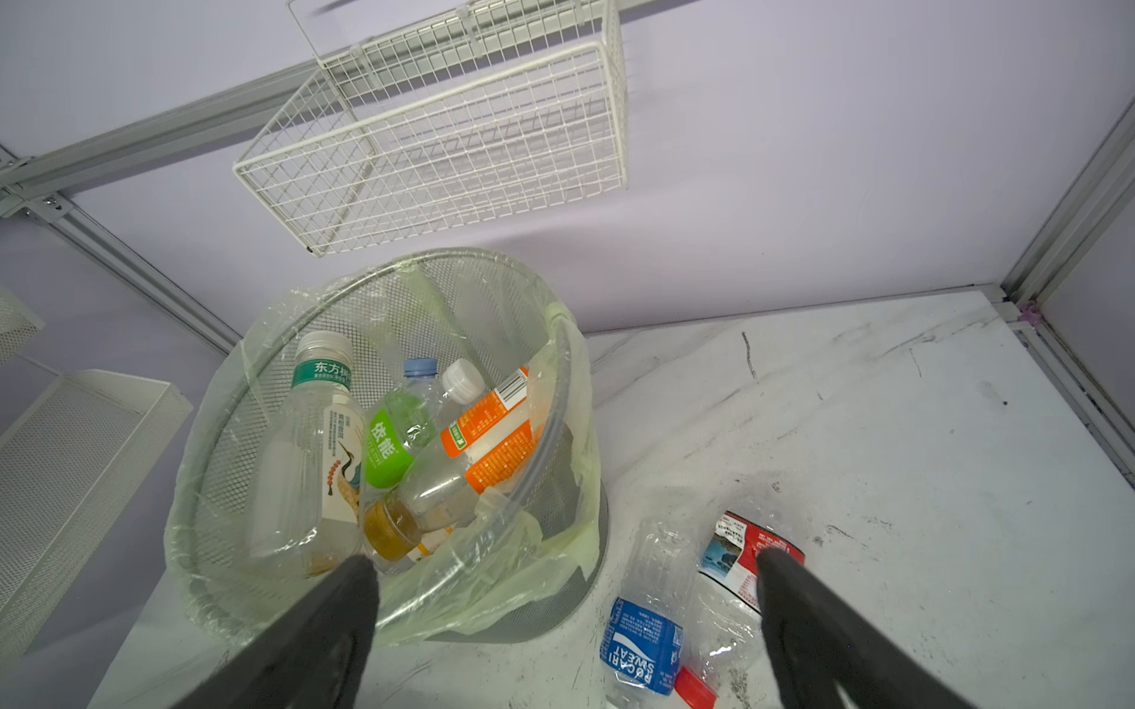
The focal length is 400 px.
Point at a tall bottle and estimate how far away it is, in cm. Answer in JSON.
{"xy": [301, 535], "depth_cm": 23.3}
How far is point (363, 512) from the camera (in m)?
0.27
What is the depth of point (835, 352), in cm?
49.3
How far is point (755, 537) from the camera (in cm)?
36.0
